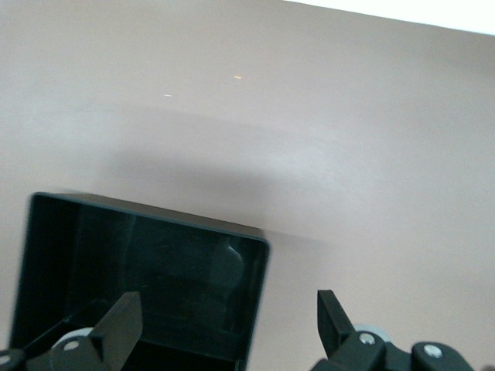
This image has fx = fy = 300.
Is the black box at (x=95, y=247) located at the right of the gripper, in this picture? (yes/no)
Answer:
no
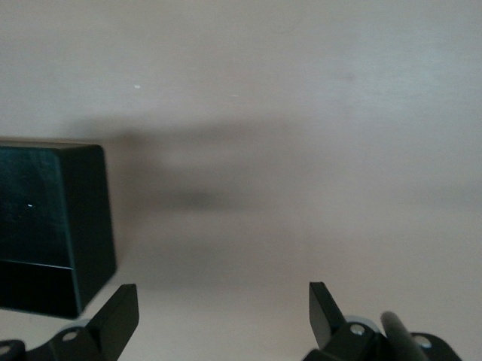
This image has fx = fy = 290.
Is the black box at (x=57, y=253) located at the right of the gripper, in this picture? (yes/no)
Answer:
no
